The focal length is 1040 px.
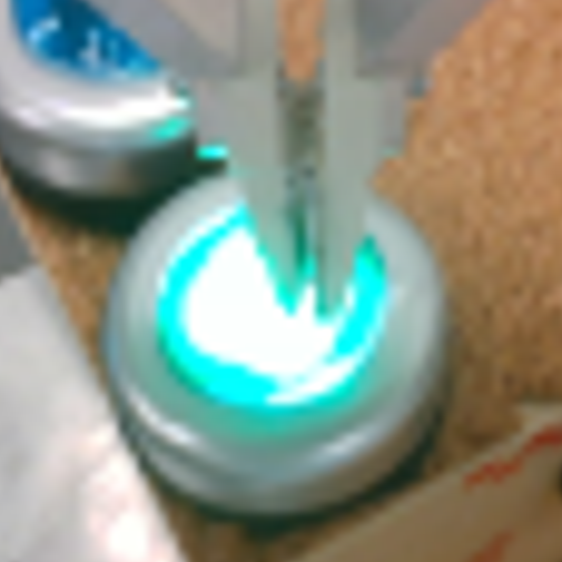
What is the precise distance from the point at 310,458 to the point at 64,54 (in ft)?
0.327

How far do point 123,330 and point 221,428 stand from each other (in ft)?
0.088

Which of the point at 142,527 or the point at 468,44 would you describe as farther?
the point at 142,527

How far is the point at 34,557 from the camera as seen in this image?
0.653 metres

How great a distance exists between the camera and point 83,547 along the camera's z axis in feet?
2.145

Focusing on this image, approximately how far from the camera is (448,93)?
26.0 centimetres

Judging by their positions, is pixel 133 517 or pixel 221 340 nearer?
pixel 221 340

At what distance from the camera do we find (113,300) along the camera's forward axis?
0.650ft

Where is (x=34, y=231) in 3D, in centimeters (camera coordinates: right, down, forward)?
(-5.8, -1.2, 24.8)

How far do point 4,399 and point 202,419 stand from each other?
21.62 inches

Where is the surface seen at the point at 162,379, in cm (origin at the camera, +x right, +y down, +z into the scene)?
(-2.1, 1.8, 18.8)

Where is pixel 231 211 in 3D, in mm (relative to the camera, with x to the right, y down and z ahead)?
(-10, -14, 203)

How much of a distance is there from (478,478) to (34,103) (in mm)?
124

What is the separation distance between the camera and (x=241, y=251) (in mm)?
197

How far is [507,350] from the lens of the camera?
0.740ft

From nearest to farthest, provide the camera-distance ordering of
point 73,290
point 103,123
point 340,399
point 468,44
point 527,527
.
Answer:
point 340,399 < point 103,123 < point 73,290 < point 468,44 < point 527,527

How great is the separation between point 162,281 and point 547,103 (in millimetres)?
116

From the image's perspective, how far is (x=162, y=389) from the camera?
0.616ft

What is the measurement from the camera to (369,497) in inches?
8.25

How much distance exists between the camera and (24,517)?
66.5cm

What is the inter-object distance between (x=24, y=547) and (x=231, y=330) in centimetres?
51.4

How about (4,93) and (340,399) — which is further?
(4,93)

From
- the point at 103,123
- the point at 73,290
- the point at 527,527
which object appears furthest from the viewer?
the point at 527,527
